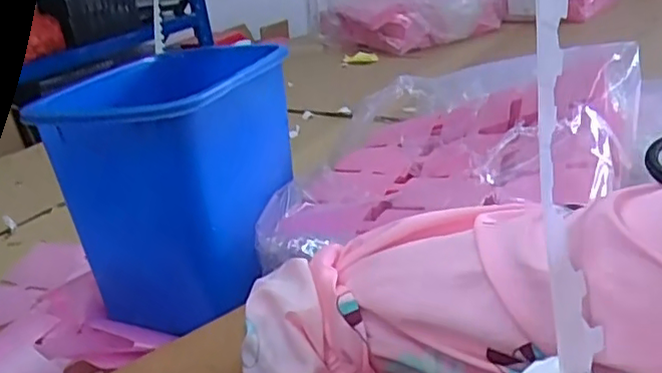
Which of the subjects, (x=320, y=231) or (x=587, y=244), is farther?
(x=320, y=231)

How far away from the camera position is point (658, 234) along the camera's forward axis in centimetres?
22.1

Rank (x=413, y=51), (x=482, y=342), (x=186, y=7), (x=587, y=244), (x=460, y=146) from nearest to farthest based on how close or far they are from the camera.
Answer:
(x=587, y=244), (x=482, y=342), (x=460, y=146), (x=413, y=51), (x=186, y=7)

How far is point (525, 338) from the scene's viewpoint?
9.67 inches

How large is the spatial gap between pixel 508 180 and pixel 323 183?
23.6 centimetres

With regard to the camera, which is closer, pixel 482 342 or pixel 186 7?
pixel 482 342

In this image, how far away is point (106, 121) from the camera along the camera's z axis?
486 mm

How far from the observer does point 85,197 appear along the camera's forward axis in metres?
0.534

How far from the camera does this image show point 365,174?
70.4cm

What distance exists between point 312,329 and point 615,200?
0.443 ft

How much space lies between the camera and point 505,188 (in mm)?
493

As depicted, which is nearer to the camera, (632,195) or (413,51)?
(632,195)

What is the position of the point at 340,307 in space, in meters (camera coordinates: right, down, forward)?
(0.004, 0.053, 0.270)

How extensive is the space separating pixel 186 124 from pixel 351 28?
3.801 feet

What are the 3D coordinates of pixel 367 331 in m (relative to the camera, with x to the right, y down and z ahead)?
(0.016, 0.064, 0.274)

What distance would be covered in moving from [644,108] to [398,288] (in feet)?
1.777

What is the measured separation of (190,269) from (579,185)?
0.380 m

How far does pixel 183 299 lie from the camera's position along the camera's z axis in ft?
1.873

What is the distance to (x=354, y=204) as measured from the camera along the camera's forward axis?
625 millimetres

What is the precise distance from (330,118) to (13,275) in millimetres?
581

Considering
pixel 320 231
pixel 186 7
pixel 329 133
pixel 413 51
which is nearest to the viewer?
pixel 320 231

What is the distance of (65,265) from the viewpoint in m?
0.734

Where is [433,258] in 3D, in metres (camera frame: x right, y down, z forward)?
(0.046, 0.032, 0.276)
